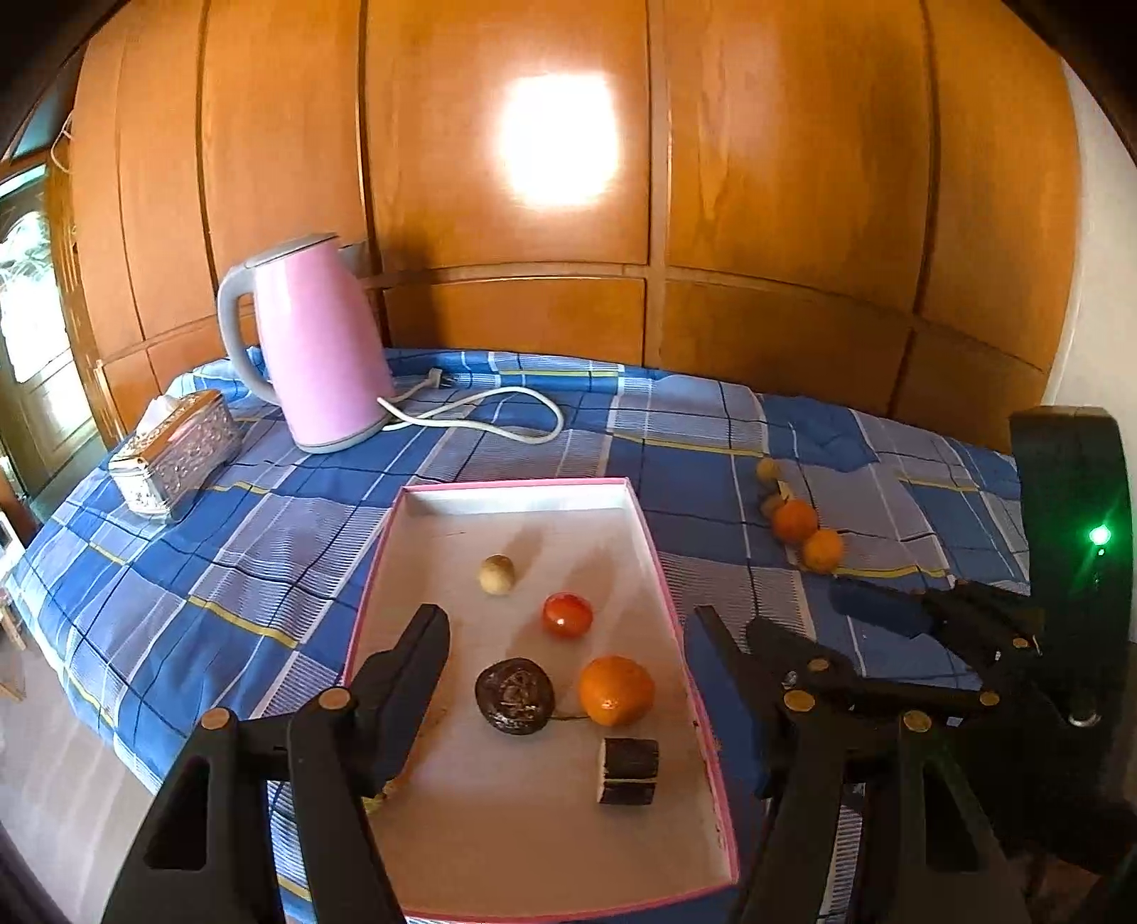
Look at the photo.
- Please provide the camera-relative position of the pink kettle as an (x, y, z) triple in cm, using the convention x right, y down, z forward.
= (-26.3, -16.0, 38.5)
